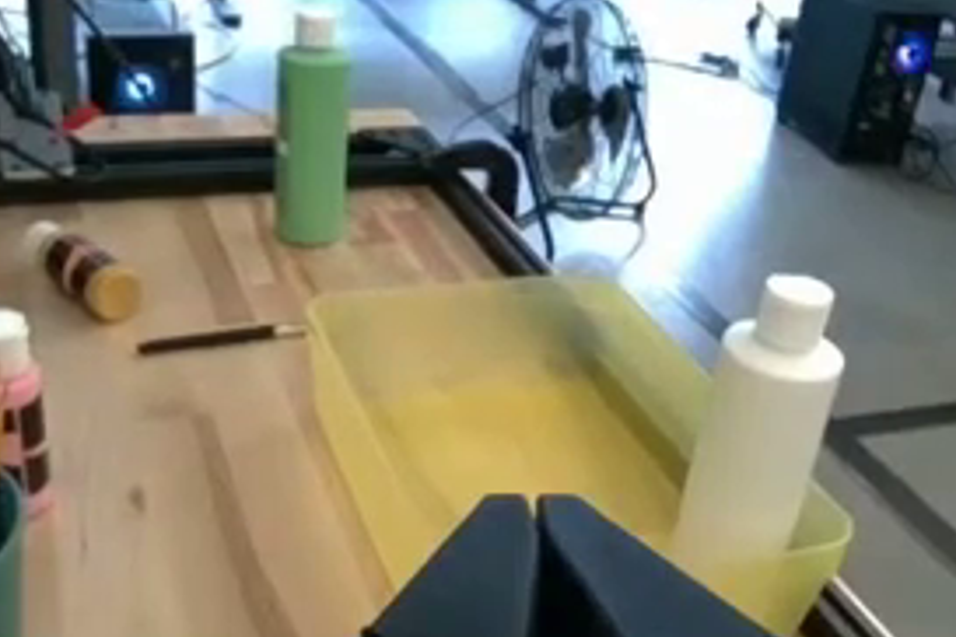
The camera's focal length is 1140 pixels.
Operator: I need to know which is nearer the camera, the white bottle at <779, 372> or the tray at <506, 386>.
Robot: I'd say the white bottle.
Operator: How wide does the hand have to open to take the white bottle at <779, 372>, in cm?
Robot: That'd be about 4.6 cm.
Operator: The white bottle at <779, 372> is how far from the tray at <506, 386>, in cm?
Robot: 24.8 cm
